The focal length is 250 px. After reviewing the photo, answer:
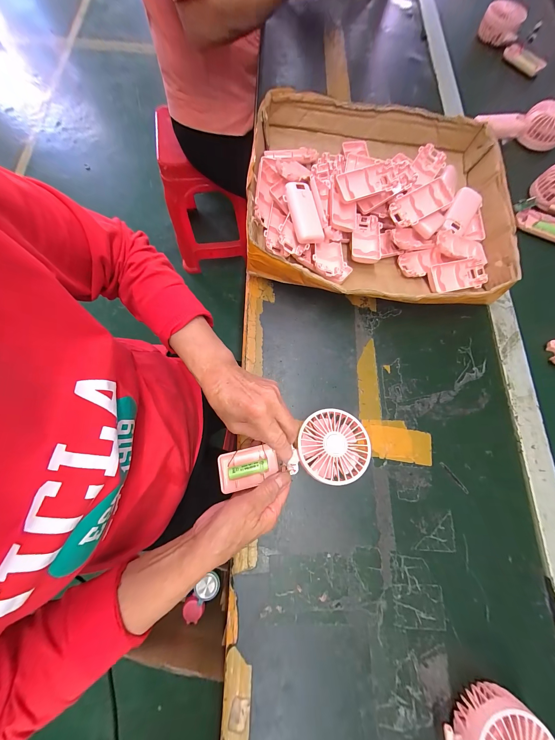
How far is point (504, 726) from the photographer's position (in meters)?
0.244

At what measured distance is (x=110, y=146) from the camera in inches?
48.44

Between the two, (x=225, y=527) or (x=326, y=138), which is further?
(x=326, y=138)

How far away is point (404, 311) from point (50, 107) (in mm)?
2024

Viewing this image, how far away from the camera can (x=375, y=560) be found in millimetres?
309

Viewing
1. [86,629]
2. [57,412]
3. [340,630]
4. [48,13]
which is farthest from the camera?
[48,13]

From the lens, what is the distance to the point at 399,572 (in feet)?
1.004

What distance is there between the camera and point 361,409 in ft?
1.169

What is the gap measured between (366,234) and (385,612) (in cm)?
52.5

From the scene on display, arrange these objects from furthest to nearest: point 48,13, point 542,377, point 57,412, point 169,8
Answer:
point 48,13, point 169,8, point 542,377, point 57,412

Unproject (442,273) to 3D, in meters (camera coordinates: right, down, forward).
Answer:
(0.251, -0.148, 0.376)

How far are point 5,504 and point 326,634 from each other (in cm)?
34.6

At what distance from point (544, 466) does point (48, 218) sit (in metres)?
0.634

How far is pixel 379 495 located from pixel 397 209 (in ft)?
1.387

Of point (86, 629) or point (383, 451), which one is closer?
point (86, 629)

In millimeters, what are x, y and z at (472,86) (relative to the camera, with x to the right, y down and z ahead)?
(506, -738, 641)

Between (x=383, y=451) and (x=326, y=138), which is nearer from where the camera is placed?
(x=383, y=451)

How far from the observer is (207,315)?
1.038 feet

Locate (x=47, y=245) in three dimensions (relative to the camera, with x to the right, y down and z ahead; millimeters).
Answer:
(-199, -107, 213)

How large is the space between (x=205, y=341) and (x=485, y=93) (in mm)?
945

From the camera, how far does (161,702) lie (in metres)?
0.800

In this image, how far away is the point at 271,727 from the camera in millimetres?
264

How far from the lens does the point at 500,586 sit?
30.8 cm
